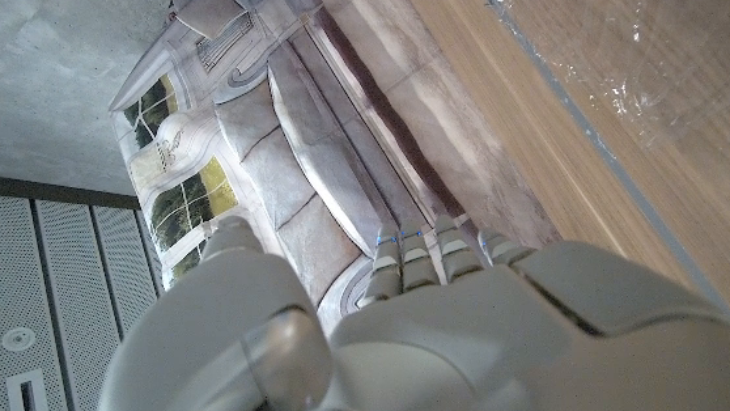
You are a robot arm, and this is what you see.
> In terms of distance from the camera, by what margin does the spot at pixel (173, 236) exceed the spot at pixel (620, 245)? No need to be exact. Reply in plain English.
By about 40 cm.
> Which of the spot at pixel (117, 248) or the spot at pixel (85, 312) is the shorter distance from the camera? Reply in plain English.
The spot at pixel (85, 312) is closer.
> Estimate, in the real 3D scene, the distance from the spot at pixel (117, 248) to the spot at pixel (173, 236). No need to be exact. Reply in plain English.
That's roughly 92 cm.
> What is the distance between the camera and the spot at pixel (699, 3)? No need to be exact. Reply in plain English.
About 15 cm.
> Say the depth of the spot at pixel (135, 221). No need to be exact. Reply in plain English.
149 cm or so.
> Distance of the spot at pixel (50, 190) from the lens? No need to be exact. Reply in plain English.
The spot at pixel (50, 190) sits about 127 cm away.
> What's the length of the vector from the spot at pixel (620, 245) to the spot at pixel (699, 3)? No need to be exact. Reply in plain English.
Approximately 27 cm.
